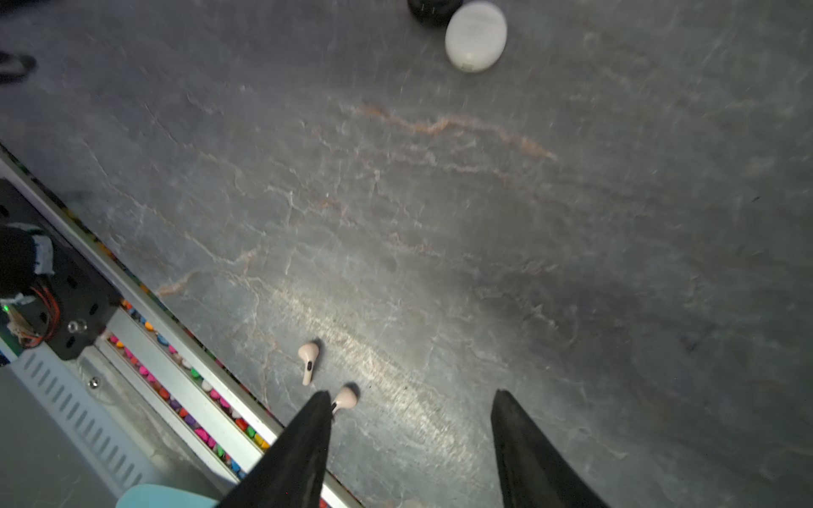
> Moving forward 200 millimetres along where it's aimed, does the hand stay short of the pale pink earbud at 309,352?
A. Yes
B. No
B
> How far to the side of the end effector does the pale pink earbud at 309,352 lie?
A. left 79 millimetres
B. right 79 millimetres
A
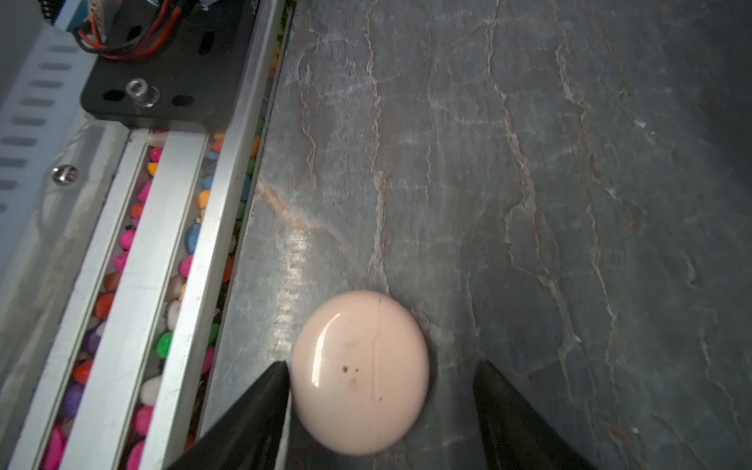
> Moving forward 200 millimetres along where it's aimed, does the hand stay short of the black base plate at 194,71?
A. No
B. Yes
A
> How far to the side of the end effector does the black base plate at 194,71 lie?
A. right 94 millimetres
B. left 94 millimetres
B
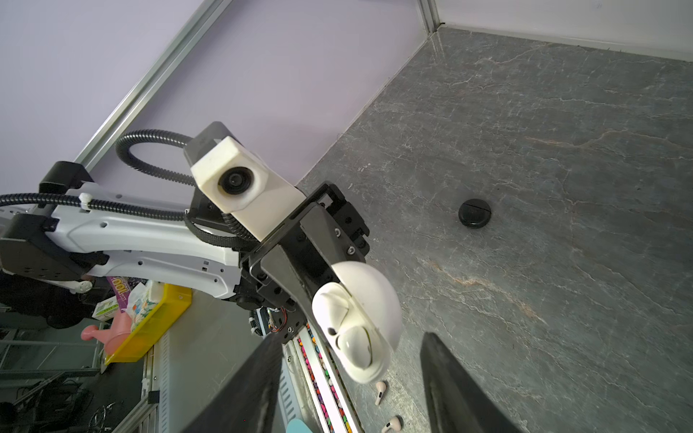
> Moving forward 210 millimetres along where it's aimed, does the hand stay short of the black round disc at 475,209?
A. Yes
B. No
A
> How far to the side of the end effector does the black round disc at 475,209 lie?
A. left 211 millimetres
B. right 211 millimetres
B
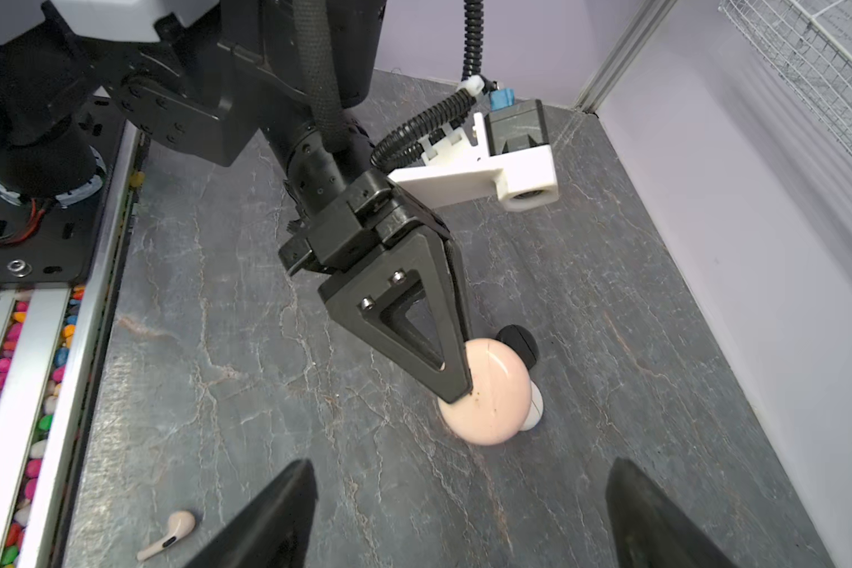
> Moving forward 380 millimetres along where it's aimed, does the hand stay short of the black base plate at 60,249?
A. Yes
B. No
B
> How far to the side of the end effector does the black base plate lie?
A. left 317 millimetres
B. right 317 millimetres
A
